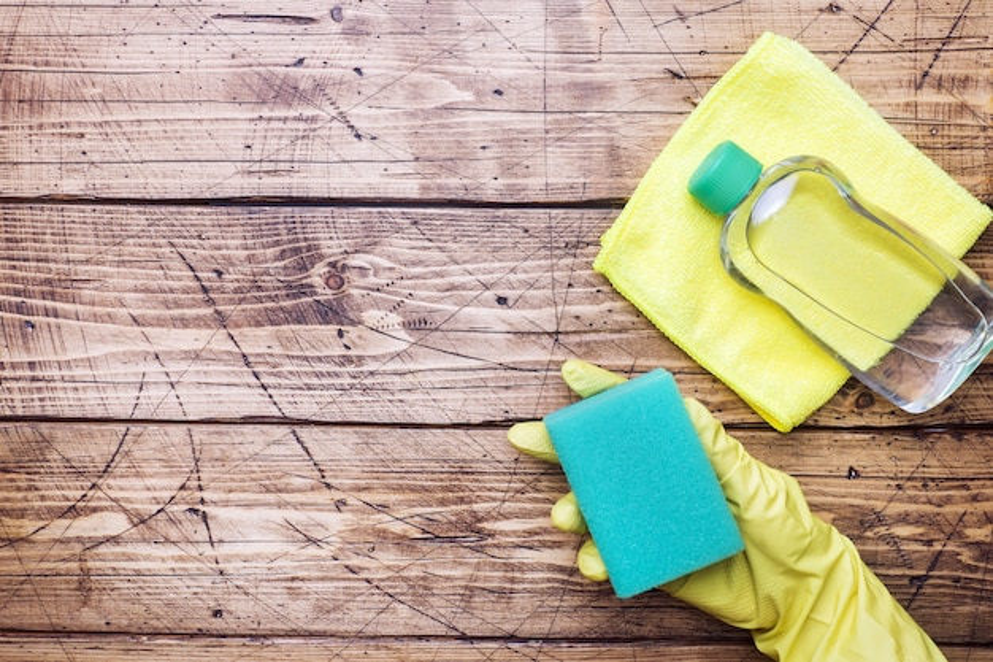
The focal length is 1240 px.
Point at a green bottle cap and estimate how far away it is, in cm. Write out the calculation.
Location: (724, 178)
Edges: (701, 203), (747, 153)
Size in the image = √((747 - 701)² + (203 - 153)²) = 68 px
Real size ≈ 3.3 cm
Depth = focal length · real size / size in the image = 1240 · 3.3 / 68 = 60.2 cm
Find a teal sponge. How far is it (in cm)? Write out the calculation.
Location: (644, 483)
Edges: (603, 392), (684, 573)
Size in the image = √((684 - 603)² + (573 - 392)²) = 198 px
Real size ≈ 9.6 cm
Depth = focal length · real size / size in the image = 1240 · 9.6 / 198 = 60.1 cm
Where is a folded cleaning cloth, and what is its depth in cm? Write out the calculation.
Location: (689, 234)
Edges: (686, 351), (854, 91)
Size in the image = √((854 - 686)² + (351 - 91)²) = 310 px
Real size ≈ 15.6 cm
Depth = focal length · real size / size in the image = 1240 · 15.6 / 310 = 62.4 cm
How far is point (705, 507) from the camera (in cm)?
59.7
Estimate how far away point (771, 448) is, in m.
0.635
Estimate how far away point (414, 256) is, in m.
0.634
